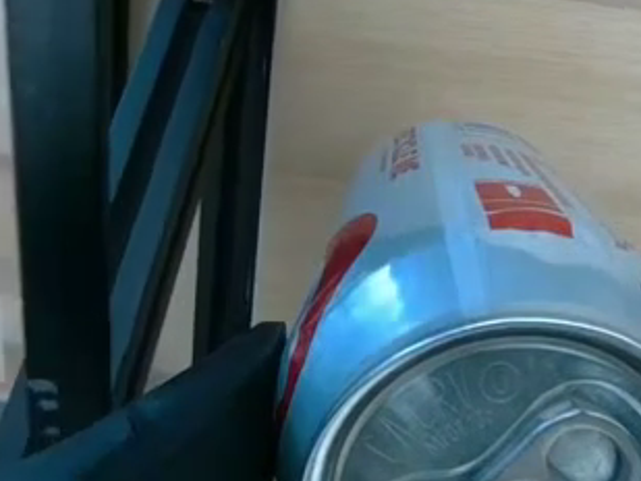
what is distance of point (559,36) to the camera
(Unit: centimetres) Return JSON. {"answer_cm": 19.5}
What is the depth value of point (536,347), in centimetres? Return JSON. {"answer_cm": 7.3}
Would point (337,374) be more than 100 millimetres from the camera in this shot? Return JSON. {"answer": false}
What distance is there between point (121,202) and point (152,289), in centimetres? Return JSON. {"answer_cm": 2.2}
